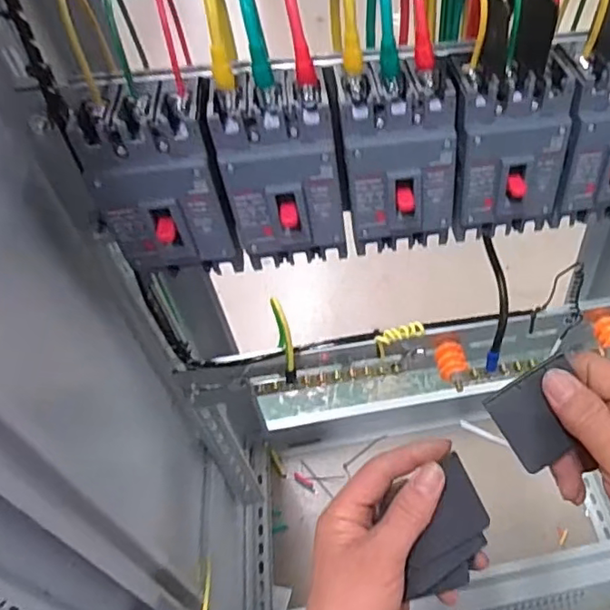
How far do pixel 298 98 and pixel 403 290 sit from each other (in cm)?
99.1

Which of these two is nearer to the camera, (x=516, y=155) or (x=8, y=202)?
(x=516, y=155)

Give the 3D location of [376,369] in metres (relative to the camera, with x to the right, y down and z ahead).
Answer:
(0.088, 0.075, 0.647)

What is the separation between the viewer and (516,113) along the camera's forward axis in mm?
369

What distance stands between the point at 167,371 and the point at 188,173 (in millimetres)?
322

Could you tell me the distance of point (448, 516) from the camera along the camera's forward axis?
0.338 metres

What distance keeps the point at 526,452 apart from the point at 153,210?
0.932 ft

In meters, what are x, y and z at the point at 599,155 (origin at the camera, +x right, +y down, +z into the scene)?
(0.215, -0.108, 0.381)

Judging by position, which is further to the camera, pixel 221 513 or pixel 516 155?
pixel 221 513

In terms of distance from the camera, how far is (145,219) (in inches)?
16.14

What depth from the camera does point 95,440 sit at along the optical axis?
53.3 cm

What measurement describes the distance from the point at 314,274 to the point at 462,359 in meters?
0.712

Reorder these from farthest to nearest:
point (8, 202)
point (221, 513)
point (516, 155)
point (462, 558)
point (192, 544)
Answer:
point (221, 513)
point (192, 544)
point (8, 202)
point (516, 155)
point (462, 558)

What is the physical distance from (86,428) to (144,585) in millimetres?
137

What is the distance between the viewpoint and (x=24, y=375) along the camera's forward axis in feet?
1.512

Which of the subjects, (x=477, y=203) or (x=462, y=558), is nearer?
(x=462, y=558)

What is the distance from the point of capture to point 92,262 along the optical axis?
536mm

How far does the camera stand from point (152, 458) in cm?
60.9

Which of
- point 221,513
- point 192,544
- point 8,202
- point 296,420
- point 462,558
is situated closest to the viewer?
point 462,558

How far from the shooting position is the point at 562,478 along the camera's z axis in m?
0.322

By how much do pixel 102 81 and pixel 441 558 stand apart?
371 mm

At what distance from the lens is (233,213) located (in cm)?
41.0

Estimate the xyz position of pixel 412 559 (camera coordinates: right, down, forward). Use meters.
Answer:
(0.069, 0.156, 0.339)
